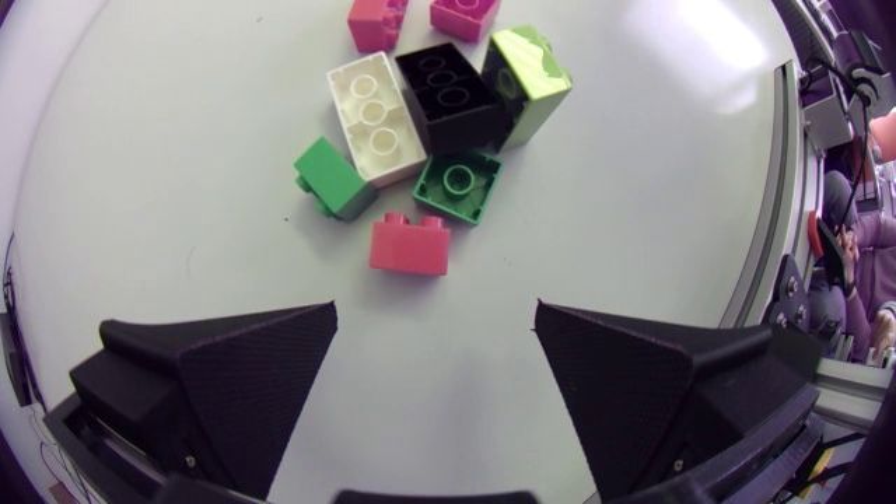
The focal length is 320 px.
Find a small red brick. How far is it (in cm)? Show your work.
Pixel: (410, 241)
Endpoints: (371, 239), (449, 248)
Apparent span = √((449 - 371)² + (248 - 239)²) = 79 px
Real span ≈ 3.2 cm
Depth = focal length · real span / apparent span = 320 · 3.2 / 79 = 13.0 cm
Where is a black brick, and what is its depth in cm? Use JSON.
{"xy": [448, 93], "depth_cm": 12.7}
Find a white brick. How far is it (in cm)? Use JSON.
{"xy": [370, 115], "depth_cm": 14.1}
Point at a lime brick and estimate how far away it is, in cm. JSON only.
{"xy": [529, 81], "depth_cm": 9.8}
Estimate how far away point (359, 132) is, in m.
0.140
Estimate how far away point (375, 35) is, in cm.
14.9
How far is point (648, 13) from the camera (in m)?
0.170
